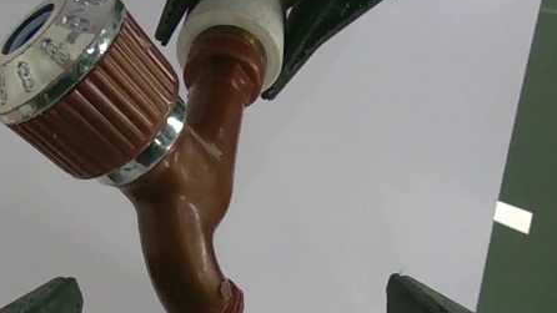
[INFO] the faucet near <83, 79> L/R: Left
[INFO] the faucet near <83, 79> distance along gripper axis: 0.4 in
